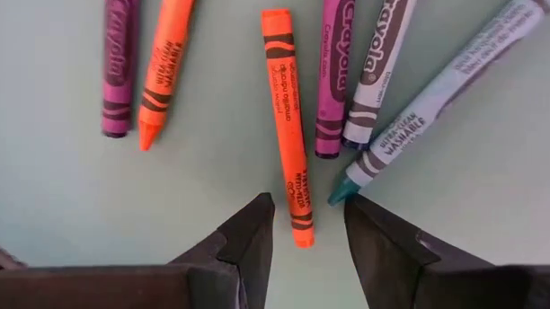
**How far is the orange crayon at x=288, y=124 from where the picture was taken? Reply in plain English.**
9.0 cm, roughly.

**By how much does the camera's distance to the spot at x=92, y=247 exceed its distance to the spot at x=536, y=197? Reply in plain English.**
4.1 cm.

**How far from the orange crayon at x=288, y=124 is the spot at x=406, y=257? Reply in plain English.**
Just about 4.9 cm.

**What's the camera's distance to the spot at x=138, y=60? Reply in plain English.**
It's 9.8 cm away.

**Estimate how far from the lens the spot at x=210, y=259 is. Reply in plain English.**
Its depth is about 6.1 cm.

